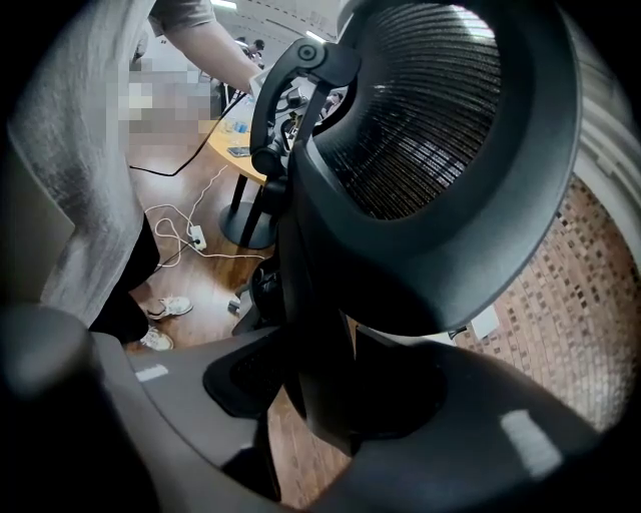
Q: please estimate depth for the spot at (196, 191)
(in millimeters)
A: 1085 millimeters
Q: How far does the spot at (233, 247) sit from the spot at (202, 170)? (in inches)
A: 40.0 inches
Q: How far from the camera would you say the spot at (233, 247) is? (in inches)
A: 42.5 inches
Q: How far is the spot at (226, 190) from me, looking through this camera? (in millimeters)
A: 1302 millimeters
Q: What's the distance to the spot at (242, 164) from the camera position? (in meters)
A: 0.510 meters
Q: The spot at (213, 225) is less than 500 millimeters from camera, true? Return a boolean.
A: false
